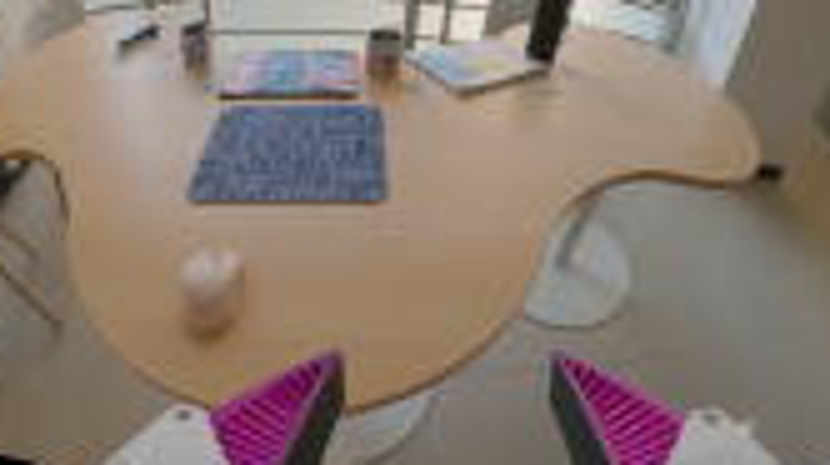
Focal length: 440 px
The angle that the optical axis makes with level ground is 47 deg.
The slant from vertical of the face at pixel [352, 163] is 89 deg.
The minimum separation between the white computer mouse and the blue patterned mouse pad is 0.126 meters.
